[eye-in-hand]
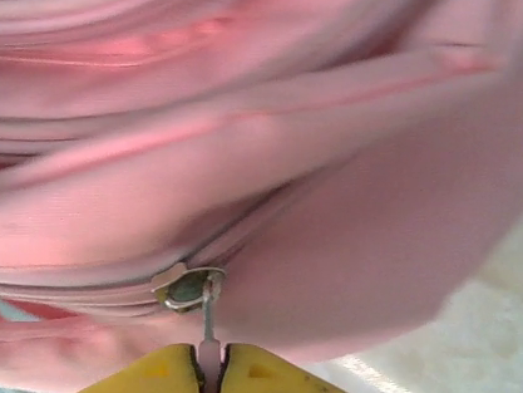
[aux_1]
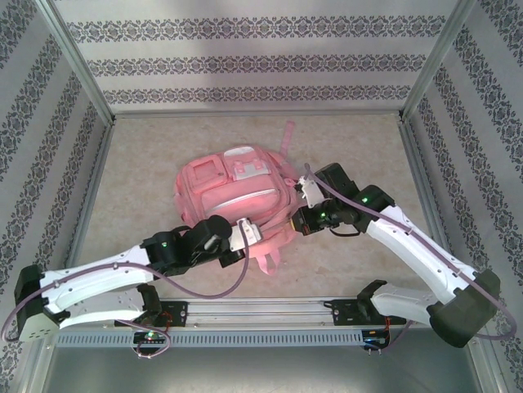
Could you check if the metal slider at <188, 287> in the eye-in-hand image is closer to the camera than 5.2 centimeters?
no

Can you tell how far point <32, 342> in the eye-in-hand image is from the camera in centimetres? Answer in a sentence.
The distance between the lens and point <32, 342> in the eye-in-hand image is 11.1 centimeters.

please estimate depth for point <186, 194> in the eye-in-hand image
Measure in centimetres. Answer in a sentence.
Relative to the camera, point <186, 194> in the eye-in-hand image sits at a depth of 8.4 centimeters.

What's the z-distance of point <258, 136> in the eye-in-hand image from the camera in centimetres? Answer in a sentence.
The z-distance from the camera to point <258, 136> in the eye-in-hand image is 8.3 centimeters.

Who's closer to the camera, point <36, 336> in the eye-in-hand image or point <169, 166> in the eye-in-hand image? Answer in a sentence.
For point <36, 336> in the eye-in-hand image versus point <169, 166> in the eye-in-hand image, closer to the camera is point <169, 166> in the eye-in-hand image.

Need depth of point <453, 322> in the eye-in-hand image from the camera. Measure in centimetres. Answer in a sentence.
The estimated depth of point <453, 322> in the eye-in-hand image from the camera is 24.4 centimeters.

